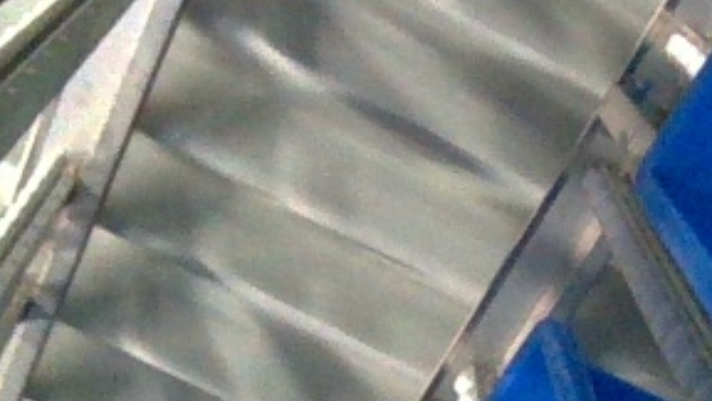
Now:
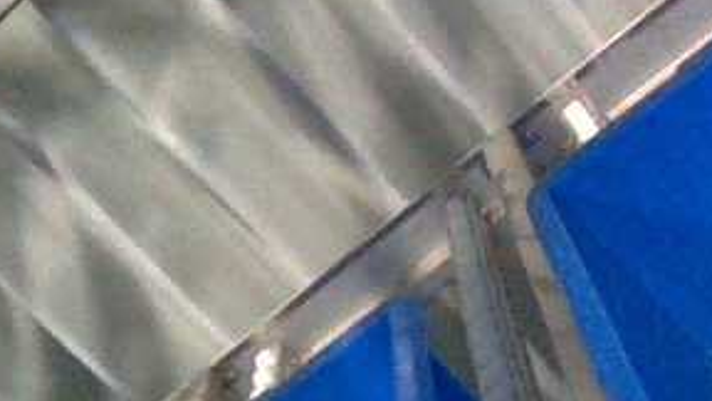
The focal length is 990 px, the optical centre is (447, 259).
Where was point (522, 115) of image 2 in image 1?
[627, 66]
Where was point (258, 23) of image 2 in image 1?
[344, 70]
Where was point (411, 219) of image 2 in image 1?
[554, 204]
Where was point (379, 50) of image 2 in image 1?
[466, 54]
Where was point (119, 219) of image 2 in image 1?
[286, 296]
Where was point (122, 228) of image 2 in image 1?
[291, 304]
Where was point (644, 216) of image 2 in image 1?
out of view
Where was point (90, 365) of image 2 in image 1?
out of view
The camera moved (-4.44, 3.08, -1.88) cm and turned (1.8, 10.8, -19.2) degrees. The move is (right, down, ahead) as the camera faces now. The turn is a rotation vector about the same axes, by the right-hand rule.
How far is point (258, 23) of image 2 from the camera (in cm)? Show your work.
Same point in image 1: (344, 70)
Lens distortion: small
Without the rotation = (344, 70) rotated by (-1.8, -10.8, 19.2) degrees = (220, 41)
Parallax in x = 220 - 258 = -38 px
Pixels from centre = 220 - 447 = -227 px
Depth = (focal length * move right - pixels from centre * move ahead) / parallax = (990 * (-4.44) - (-227) * (-1.88)) / (-38) = (-4395.6 - 426.76) / (-38) = -4822.36 / (-38) = 126.9 cm
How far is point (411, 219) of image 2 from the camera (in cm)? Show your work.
Same point in image 1: (554, 204)
Lens distortion: small
Without the rotation = (554, 204) rotated by (-1.8, -10.8, 19.2) degrees = (377, 242)
Parallax in x = 377 - 411 = -34 px
Pixels from centre = 377 - 447 = -70 px
Depth = (focal length * move right - pixels from centre * move ahead) / parallax = (990 * (-4.44) - (-70) * (-1.88)) / (-34) = (-4395.6 - 131.6) / (-34) = -4527.2 / (-34) = 133.2 cm
